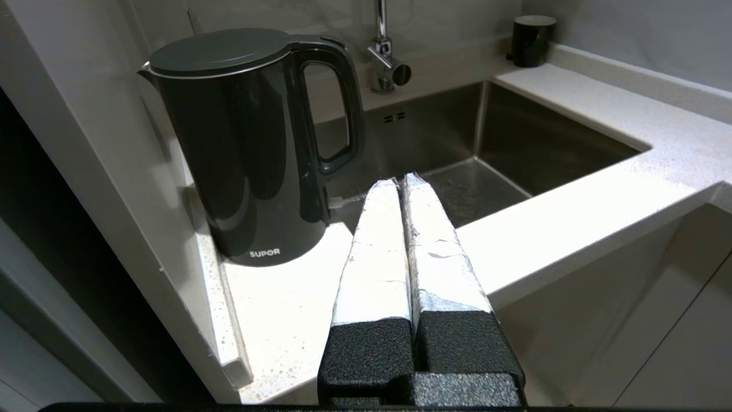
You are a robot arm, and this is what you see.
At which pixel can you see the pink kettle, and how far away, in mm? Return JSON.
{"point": null, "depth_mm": null}

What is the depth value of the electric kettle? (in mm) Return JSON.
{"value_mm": 340}

